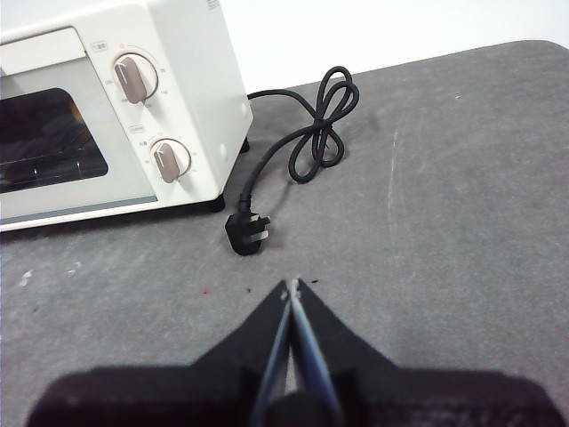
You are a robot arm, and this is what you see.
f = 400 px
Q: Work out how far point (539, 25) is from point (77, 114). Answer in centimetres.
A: Best guess: 70 centimetres.
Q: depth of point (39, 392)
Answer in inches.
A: Close to 11 inches.
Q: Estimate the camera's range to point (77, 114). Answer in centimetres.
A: 36 centimetres from the camera.
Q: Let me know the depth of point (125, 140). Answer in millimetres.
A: The camera is 365 millimetres from point (125, 140).
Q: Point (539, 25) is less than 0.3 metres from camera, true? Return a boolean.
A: False
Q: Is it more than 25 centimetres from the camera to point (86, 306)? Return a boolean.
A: True
